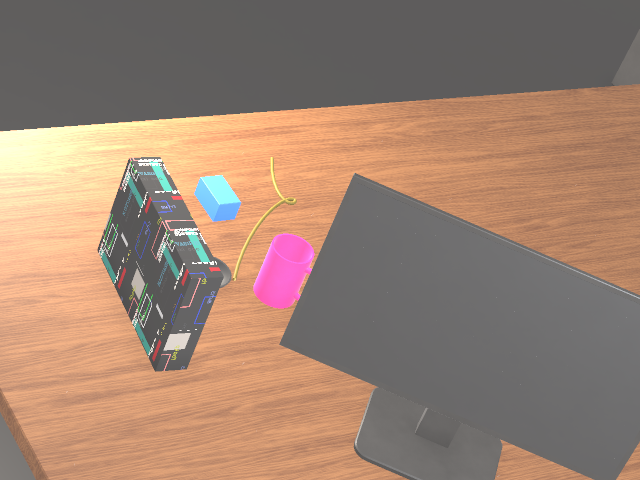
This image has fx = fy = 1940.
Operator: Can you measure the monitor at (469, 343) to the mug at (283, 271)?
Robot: 1.2 feet
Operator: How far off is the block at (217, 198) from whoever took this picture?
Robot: 10.5 feet
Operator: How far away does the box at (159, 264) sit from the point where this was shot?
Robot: 9.4 feet
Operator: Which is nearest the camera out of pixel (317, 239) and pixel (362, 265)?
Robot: Pixel (362, 265)
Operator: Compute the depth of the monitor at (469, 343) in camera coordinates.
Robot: 9.3 feet
